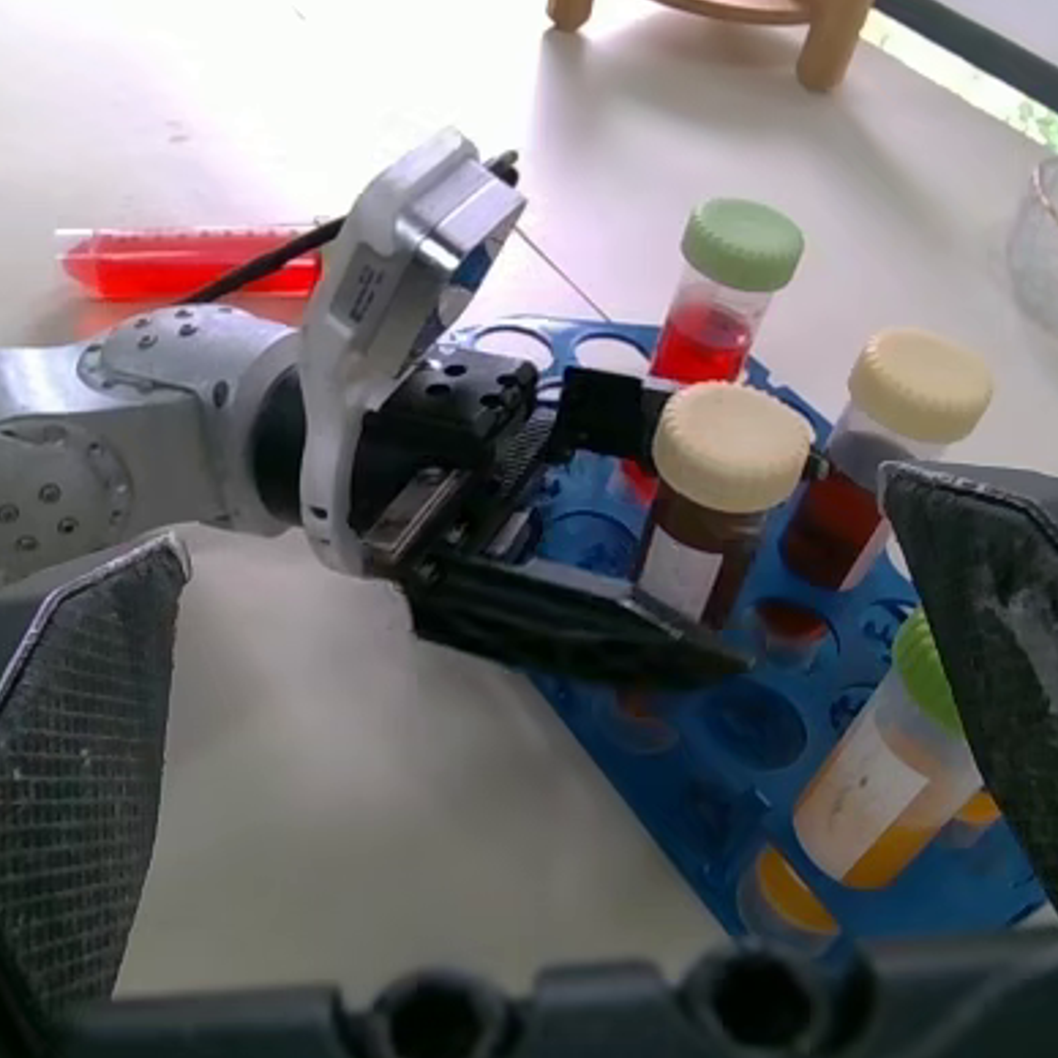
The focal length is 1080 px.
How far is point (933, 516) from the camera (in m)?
0.092
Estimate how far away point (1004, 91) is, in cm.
79.0
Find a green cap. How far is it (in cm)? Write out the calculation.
Position in the image: (743, 241)
Endpoints: (686, 226), (797, 263)
Size in pixels = sqrt((797 - 686)**2 + (263 - 226)**2) = 117 px
Actual size ~ 3.2 cm
Distance = focal length * actual size / size in pixels = 1080 * 3.2 / 117 = 29.5 cm
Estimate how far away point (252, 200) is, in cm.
49.0
